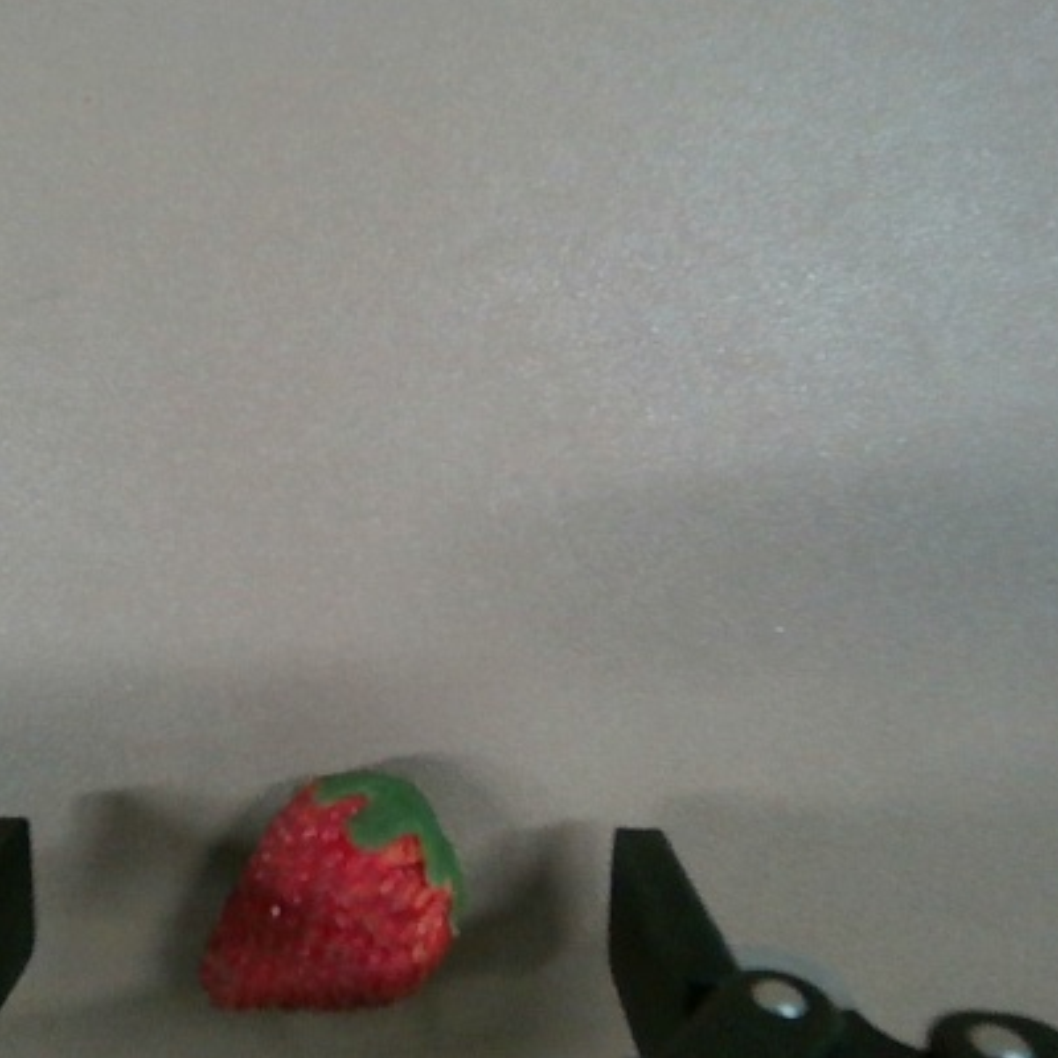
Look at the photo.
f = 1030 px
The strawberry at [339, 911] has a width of 32 millimeters.
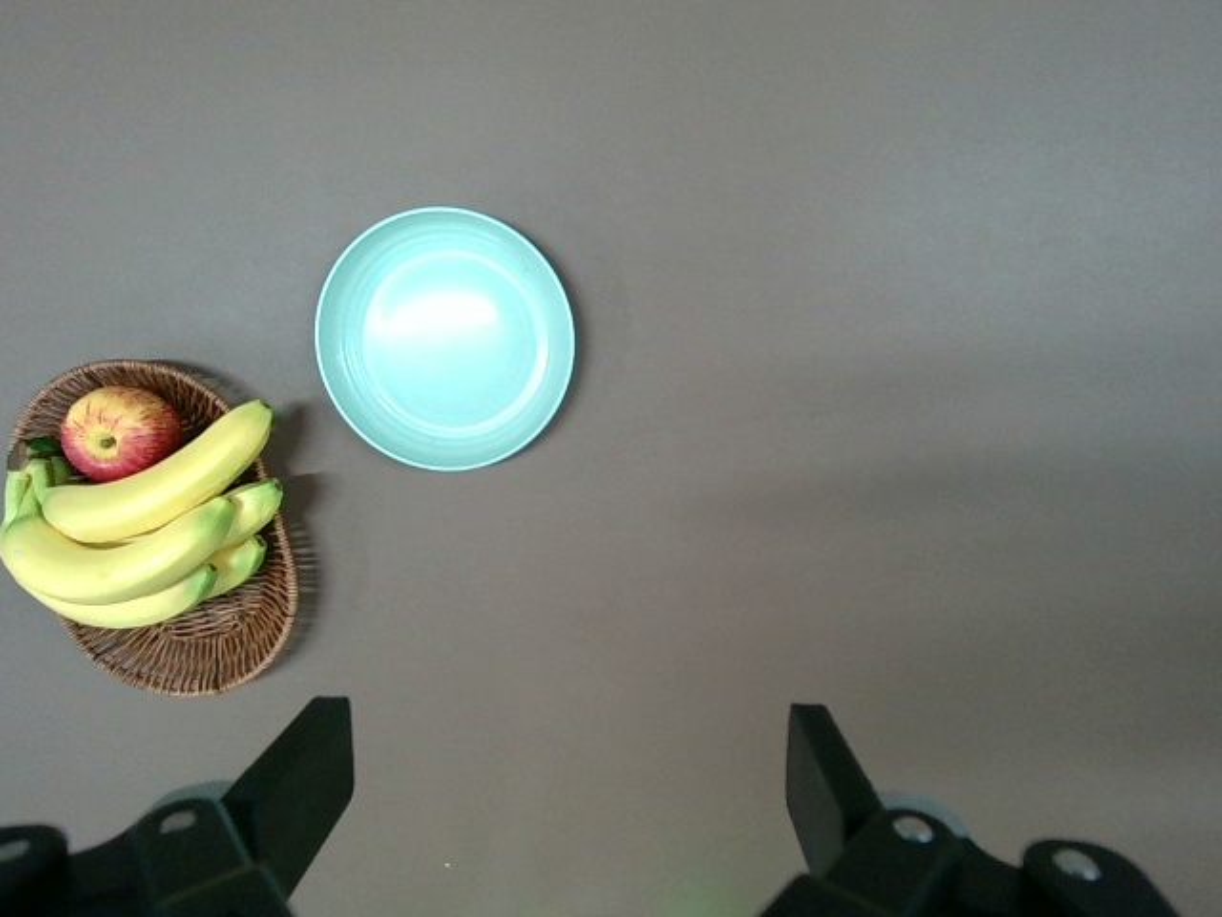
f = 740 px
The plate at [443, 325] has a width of 197 millimeters.
